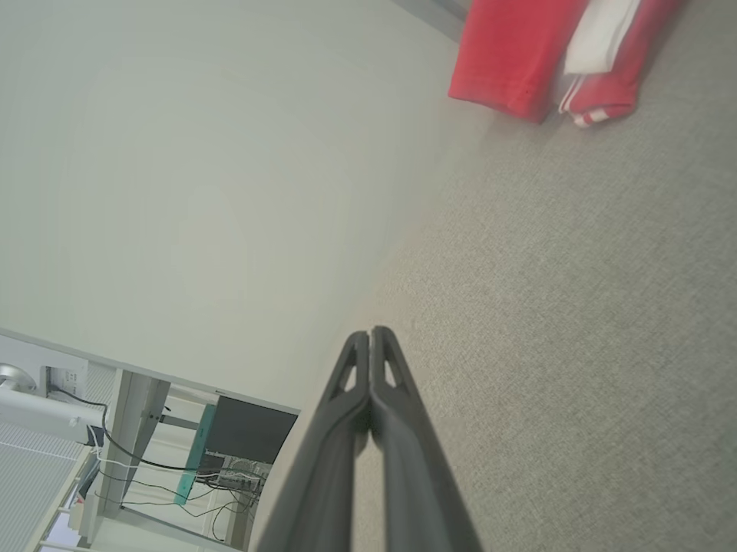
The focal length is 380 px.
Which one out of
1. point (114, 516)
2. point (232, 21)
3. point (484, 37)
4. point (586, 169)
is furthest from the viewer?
point (114, 516)

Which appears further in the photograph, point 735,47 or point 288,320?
point 288,320

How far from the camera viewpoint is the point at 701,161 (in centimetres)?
16.5

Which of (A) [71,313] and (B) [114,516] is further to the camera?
(B) [114,516]

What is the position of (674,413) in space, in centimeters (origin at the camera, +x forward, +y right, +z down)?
(14.1, 11.9, 5.3)

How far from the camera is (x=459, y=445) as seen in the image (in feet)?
0.749

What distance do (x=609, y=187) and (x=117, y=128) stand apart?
801 mm

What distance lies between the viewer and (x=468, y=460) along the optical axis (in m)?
0.217

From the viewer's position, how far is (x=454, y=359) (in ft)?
0.861

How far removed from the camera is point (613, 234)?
19.1 centimetres

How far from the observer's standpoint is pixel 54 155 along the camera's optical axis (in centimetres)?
70.6

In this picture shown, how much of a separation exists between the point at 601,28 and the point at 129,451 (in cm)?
155.8

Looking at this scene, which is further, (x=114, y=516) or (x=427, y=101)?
(x=114, y=516)

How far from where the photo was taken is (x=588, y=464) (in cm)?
16.0

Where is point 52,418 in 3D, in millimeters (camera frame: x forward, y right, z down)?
(1131, -1000, 449)

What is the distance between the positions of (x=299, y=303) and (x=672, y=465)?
0.824 m

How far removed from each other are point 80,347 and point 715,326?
3.779ft

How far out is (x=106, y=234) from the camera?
2.580 feet

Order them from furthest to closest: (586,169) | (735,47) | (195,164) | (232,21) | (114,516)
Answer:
(114,516)
(195,164)
(232,21)
(586,169)
(735,47)

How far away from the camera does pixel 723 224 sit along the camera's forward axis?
0.487 feet

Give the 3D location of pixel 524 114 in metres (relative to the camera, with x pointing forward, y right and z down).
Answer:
(0.256, 0.102, -0.106)

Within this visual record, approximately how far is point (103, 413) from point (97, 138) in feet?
2.715

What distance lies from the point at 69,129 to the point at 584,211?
0.849 metres
